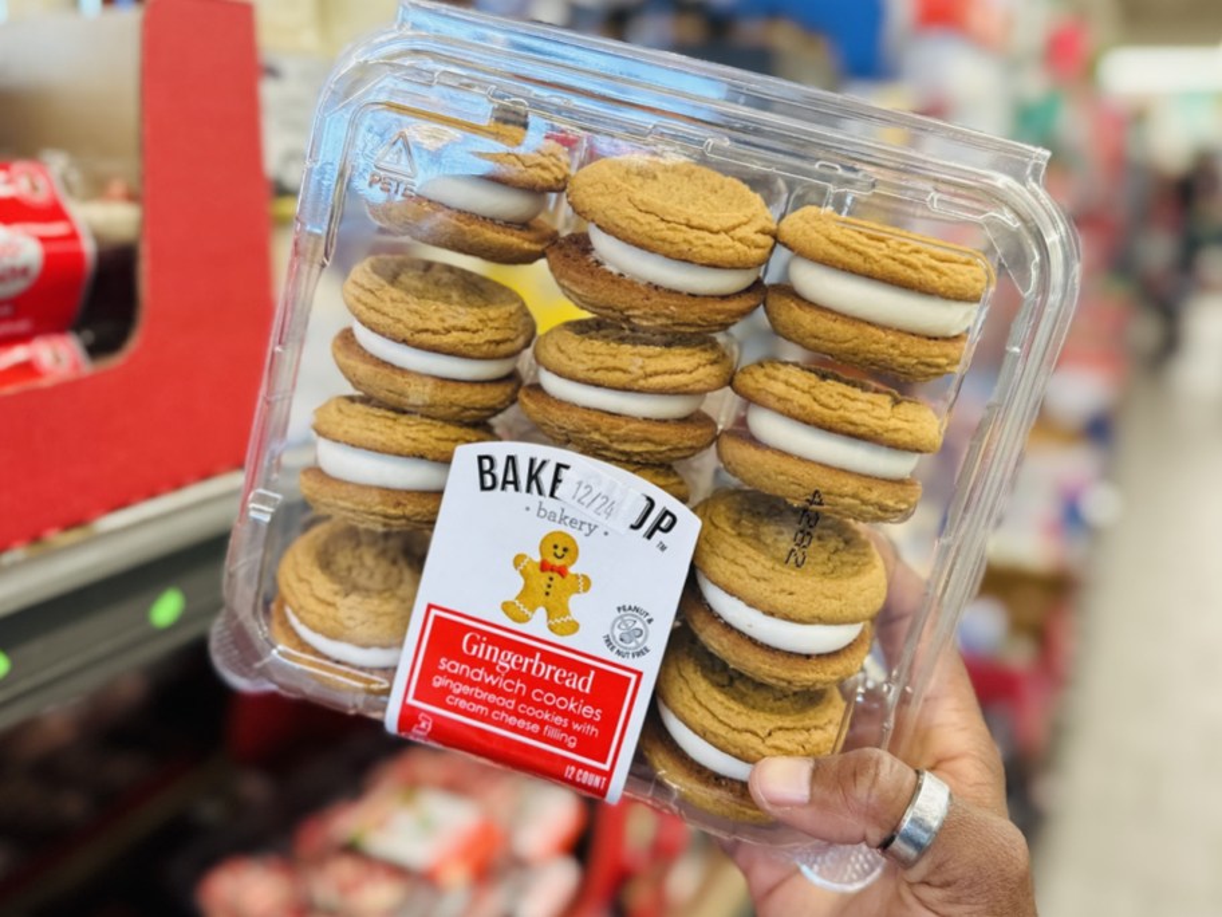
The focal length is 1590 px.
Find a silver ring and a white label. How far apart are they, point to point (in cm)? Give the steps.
Silver ring: pixel (918, 822), depth ≈ 36.8 cm
White label: pixel (541, 614), depth ≈ 38.0 cm
Offset in the image plane ≈ 9.9 cm
Depth offset = 38.0 − 36.8 = 1.2 cm
Straight-line distance = √(offset in the image plane² + depth offset²) = √(9.9² + 1.2²) = 10.0 cm
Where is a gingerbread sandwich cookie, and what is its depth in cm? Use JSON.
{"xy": [663, 244], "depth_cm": 36.2}
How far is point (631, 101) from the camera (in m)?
0.38
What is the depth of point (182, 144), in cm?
43.2
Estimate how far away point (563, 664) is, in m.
0.38
